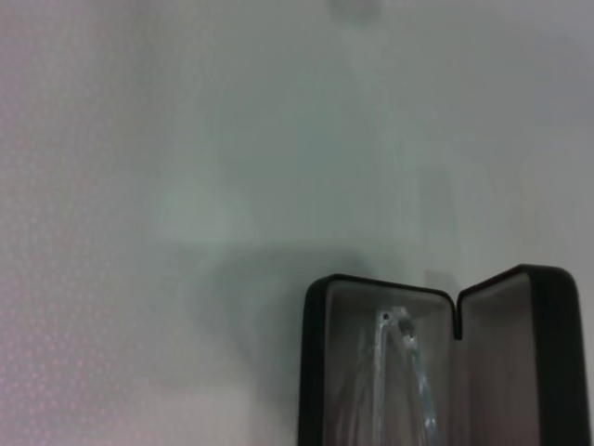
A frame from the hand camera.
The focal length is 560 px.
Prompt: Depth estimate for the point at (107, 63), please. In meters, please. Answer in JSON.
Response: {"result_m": 0.197}

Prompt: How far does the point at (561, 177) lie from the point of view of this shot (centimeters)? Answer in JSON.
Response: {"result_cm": 28.1}

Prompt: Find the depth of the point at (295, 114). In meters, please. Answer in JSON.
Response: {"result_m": 0.224}

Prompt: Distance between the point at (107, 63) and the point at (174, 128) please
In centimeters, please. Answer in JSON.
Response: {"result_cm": 3.1}

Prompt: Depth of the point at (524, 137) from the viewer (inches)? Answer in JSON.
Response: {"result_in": 10.9}

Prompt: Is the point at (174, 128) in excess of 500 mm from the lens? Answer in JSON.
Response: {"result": false}

